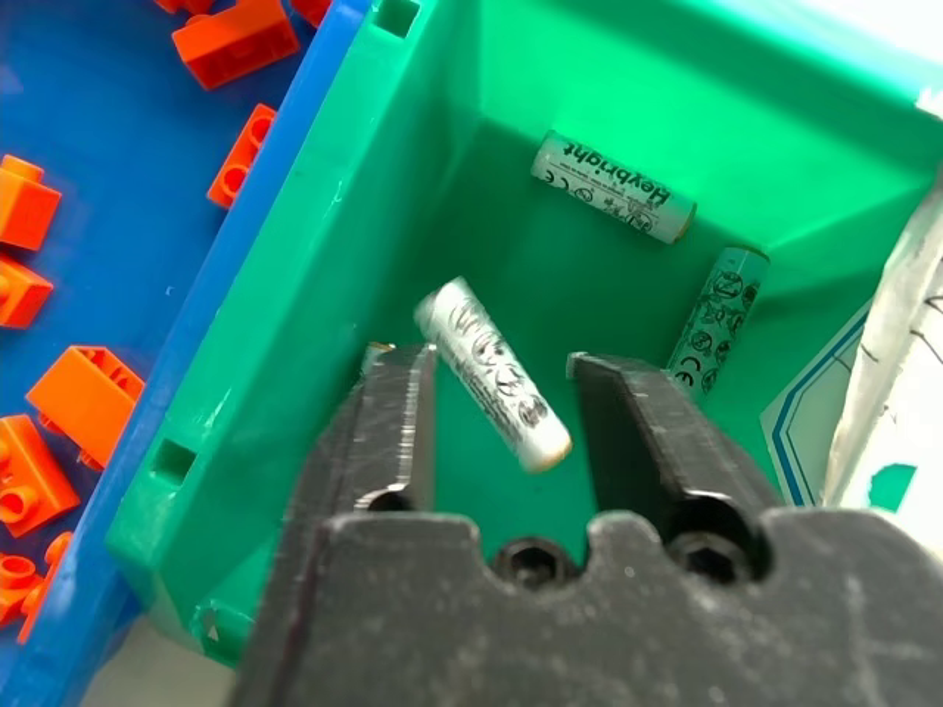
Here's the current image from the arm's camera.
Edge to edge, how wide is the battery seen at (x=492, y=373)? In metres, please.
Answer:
0.014 metres
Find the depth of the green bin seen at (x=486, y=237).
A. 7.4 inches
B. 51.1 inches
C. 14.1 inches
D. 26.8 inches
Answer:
A
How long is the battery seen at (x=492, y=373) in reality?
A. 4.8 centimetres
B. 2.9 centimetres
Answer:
A
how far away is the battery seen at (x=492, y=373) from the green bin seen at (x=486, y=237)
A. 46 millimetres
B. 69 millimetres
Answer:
B
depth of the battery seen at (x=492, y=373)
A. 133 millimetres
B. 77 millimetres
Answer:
A
